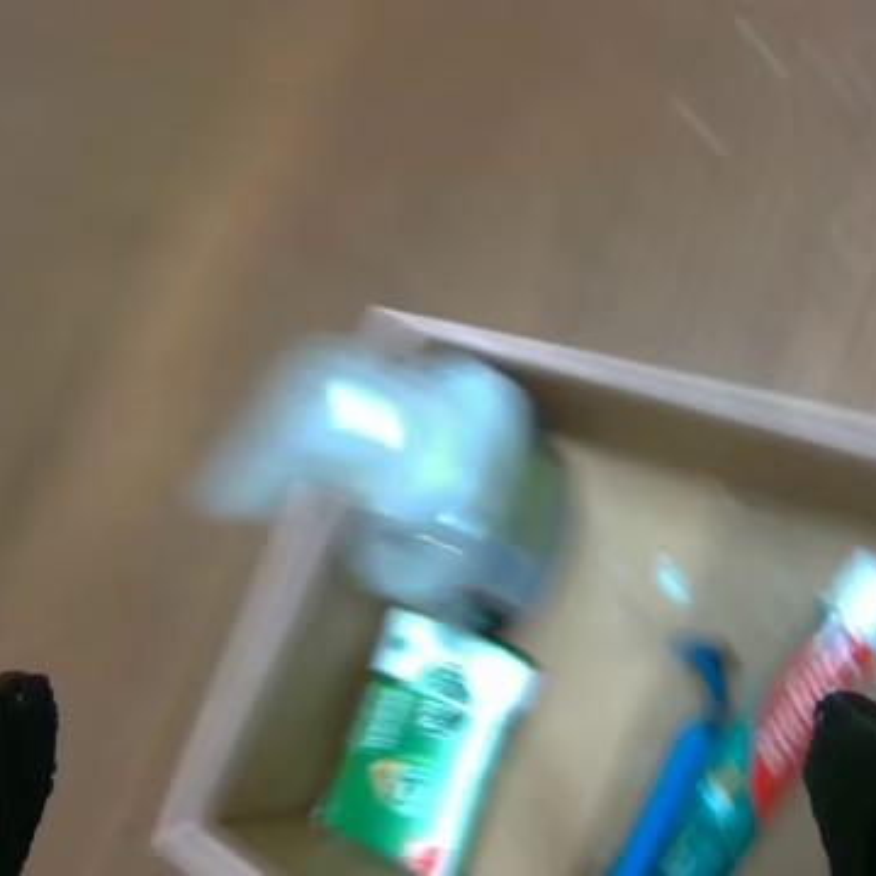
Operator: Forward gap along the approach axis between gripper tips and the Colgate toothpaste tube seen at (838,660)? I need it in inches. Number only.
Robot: 5.5
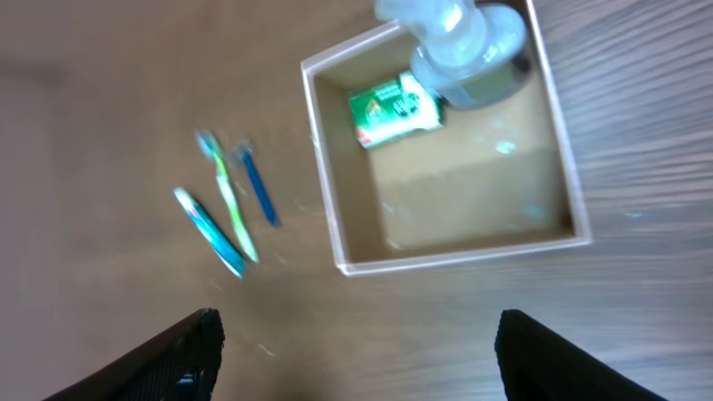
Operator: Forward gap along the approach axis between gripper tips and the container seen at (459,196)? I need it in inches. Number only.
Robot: 10.2
